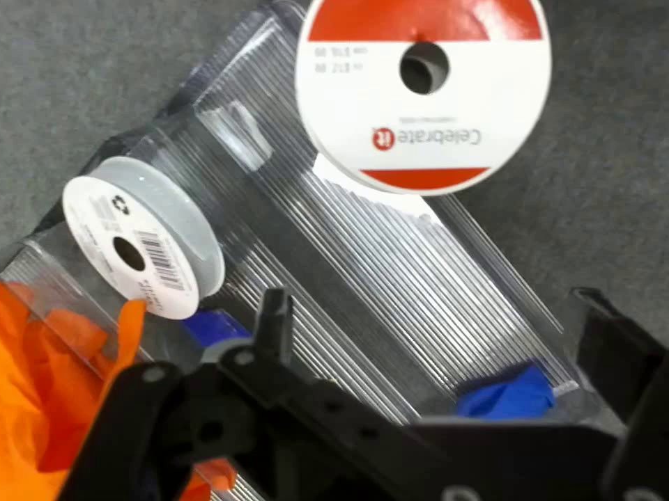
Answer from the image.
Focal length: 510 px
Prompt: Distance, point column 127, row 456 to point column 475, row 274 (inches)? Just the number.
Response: 8.5

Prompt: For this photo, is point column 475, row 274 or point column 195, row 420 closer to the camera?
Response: point column 195, row 420

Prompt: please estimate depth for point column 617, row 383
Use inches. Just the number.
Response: 5.2

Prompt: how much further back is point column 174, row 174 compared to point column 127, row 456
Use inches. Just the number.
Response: 7.1

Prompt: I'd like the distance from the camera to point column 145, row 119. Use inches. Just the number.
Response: 11.4

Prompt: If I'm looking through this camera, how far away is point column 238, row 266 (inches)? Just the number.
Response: 11.4

